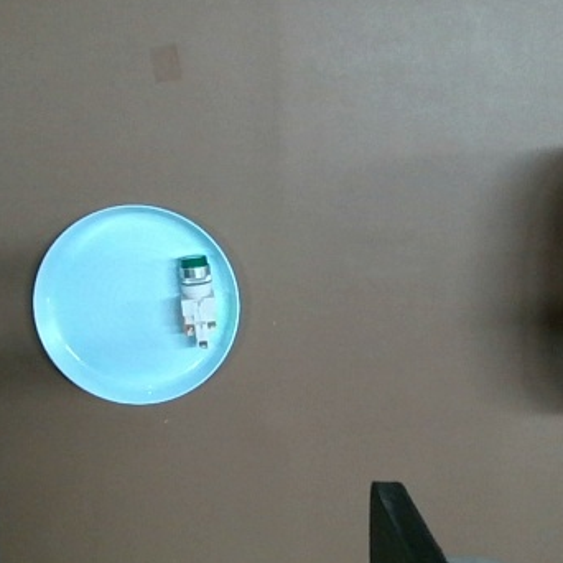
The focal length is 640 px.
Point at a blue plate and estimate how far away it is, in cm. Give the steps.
Position in the image: (106, 285)
Edge pixels: (33, 305), (239, 305)
Apparent size = 239 - 33 = 206 px
True size ~ 18.5 cm
Depth = focal length * true size / apparent size = 640 * 18.5 / 206 = 57.5 cm
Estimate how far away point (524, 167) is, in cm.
56.9
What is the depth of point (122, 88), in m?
0.550
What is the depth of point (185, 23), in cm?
54.1
